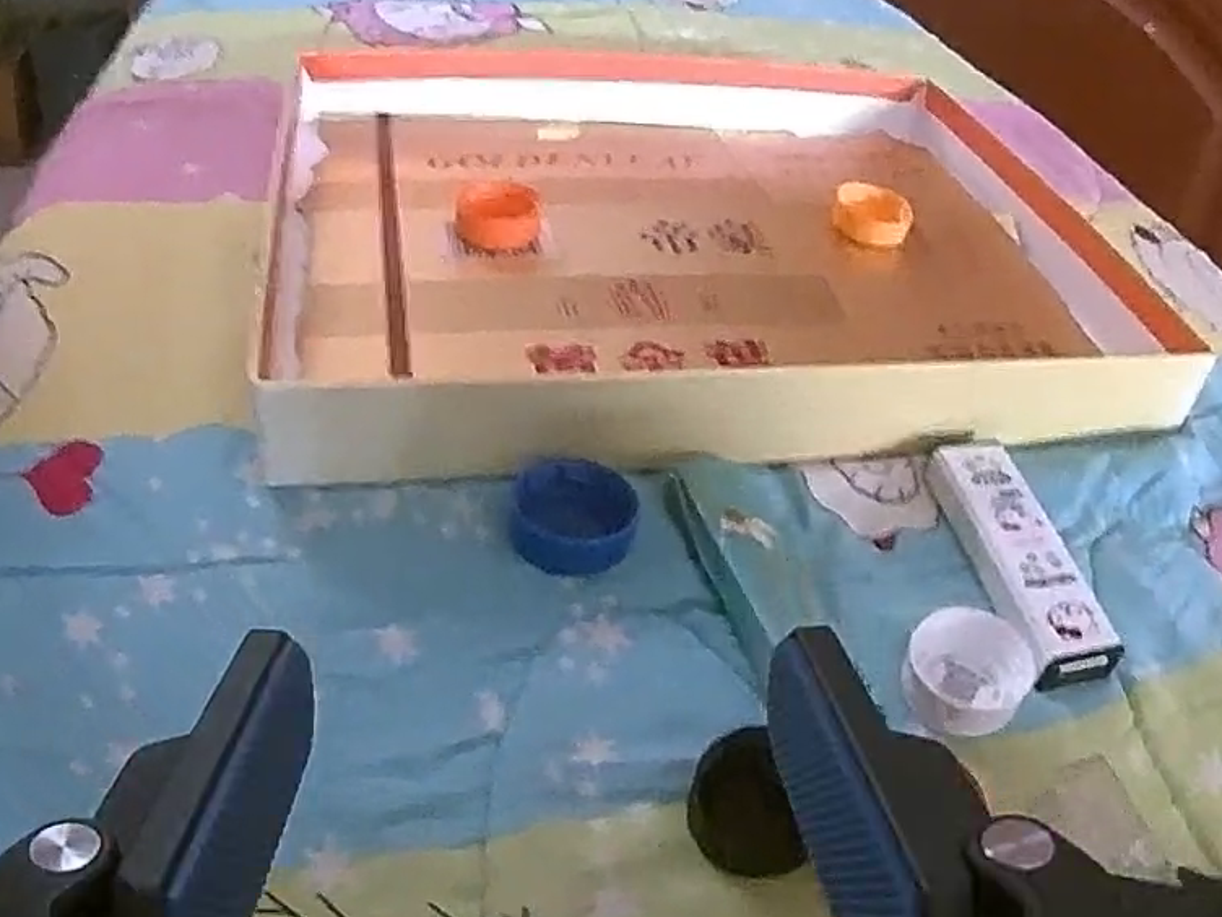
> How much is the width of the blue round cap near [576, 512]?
about 3.1 centimetres
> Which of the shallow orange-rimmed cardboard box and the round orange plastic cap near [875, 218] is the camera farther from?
the round orange plastic cap
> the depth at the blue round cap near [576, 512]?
about 24.1 centimetres
